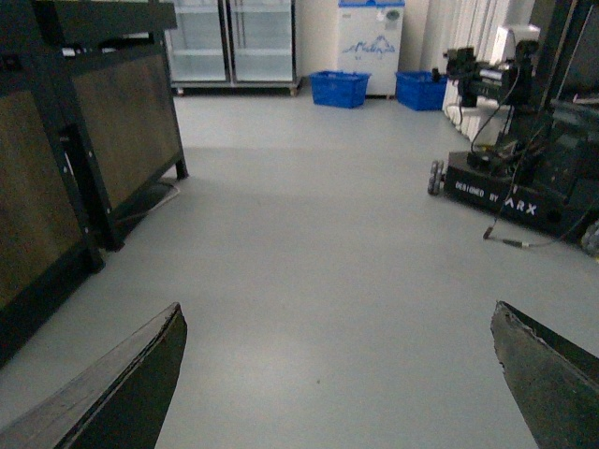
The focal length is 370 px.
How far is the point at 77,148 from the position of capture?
101.4cm

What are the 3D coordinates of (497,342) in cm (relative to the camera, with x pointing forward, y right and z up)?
(9.4, 5.0, -2.9)

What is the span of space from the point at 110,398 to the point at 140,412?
12 millimetres

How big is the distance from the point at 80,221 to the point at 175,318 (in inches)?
43.73

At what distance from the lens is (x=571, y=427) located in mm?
74

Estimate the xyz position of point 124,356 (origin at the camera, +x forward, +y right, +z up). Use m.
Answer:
(0.077, -0.036, -0.026)

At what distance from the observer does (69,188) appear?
1.00 m

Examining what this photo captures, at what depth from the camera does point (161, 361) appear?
8.4 cm

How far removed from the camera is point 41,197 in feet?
2.99

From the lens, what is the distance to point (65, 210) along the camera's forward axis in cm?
98.5

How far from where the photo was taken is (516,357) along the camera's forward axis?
0.09 metres

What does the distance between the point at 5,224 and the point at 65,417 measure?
991 millimetres

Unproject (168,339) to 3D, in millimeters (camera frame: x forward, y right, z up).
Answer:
(87, -31, -26)

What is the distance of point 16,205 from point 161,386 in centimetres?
99.4

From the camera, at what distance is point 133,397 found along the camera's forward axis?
0.07 metres

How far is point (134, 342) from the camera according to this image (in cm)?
8.1
